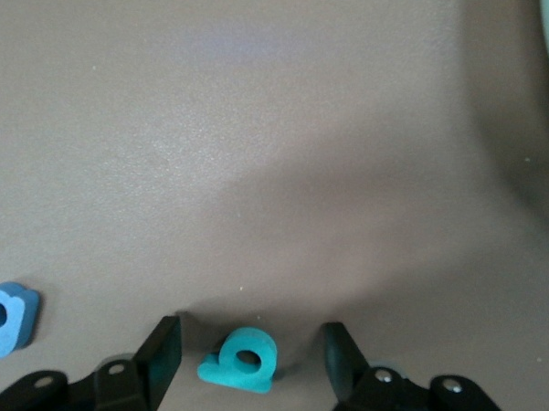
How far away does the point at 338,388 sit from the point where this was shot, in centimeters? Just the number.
12.3
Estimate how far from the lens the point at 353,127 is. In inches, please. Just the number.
5.5
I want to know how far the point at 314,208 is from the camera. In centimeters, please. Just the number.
14.4
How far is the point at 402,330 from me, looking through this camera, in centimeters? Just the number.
14.5
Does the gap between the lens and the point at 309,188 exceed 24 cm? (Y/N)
N
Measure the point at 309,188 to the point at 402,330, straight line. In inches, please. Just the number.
2.8
